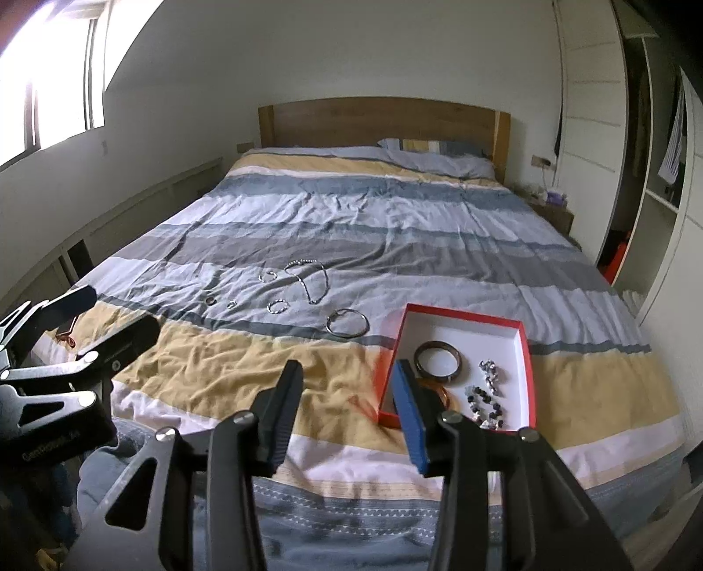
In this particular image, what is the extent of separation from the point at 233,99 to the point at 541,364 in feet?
8.115

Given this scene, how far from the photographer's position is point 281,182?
125.7 cm

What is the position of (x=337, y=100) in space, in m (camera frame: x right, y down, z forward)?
(-0.076, -1.377, 1.541)

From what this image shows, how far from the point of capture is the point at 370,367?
1.220 ft

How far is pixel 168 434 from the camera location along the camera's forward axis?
0.062 metres

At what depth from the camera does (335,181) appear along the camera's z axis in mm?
1233

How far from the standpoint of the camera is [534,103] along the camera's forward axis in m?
1.231

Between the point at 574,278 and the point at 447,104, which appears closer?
the point at 574,278

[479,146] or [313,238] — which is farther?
[479,146]

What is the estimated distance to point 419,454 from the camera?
65 mm

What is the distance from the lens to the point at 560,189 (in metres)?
1.456

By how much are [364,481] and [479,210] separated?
997mm

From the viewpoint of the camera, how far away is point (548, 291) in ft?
1.599

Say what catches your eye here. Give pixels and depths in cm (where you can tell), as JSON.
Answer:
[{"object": "silver bangle", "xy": [348, 323]}, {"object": "red box", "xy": [462, 364], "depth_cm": 37.3}, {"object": "chain", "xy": [309, 279]}]

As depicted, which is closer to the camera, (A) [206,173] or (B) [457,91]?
(B) [457,91]

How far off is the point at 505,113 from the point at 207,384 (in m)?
2.132

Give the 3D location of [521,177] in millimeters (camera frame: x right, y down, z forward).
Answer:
(1329, -905, 1605)

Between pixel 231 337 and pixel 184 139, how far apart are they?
6.233ft
